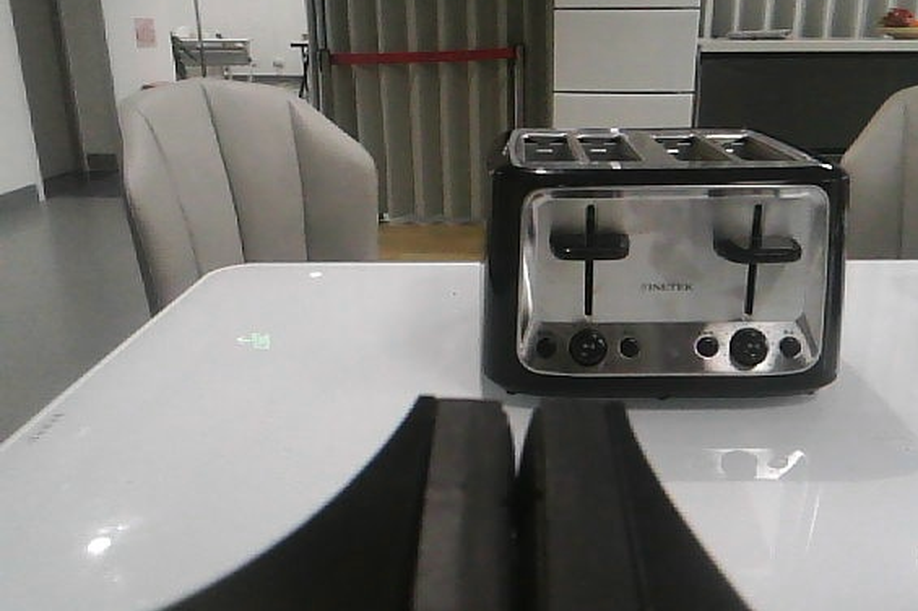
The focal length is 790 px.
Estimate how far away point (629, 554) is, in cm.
7.9
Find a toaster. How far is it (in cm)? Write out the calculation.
Location: (662, 262)
Opposite edges: (486, 263), (842, 263)
Apparent size = 842 - 486 = 356 px
True size ≈ 25.1 cm
Distance from the camera = focal length · true size / apparent size = 790 · 25.1 / 356 = 55.7 cm
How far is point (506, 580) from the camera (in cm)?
7.7
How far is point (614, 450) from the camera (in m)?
0.099
